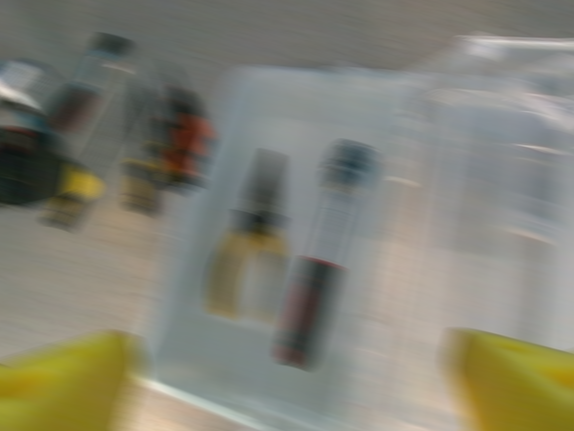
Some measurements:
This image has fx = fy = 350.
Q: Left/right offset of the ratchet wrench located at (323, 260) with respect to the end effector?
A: 0.020m to the right
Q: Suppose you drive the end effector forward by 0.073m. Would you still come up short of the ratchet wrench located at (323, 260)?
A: yep
